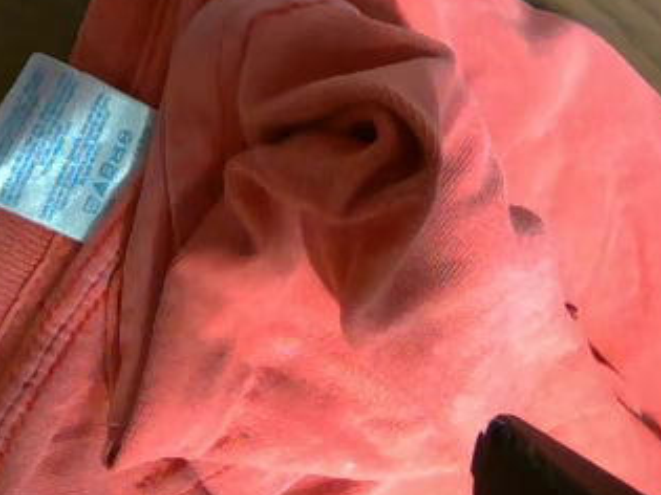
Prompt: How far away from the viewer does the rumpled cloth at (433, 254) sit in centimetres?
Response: About 13.7 cm.

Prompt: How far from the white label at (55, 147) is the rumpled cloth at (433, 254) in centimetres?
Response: About 7.8 cm.

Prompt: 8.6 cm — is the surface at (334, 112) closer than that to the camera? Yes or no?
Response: No.

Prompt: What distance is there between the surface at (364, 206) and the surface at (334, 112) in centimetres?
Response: About 2.1 cm.

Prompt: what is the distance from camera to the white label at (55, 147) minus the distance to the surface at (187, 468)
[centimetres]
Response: About -2.3 cm.

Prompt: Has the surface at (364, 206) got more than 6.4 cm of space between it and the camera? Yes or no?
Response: Yes.

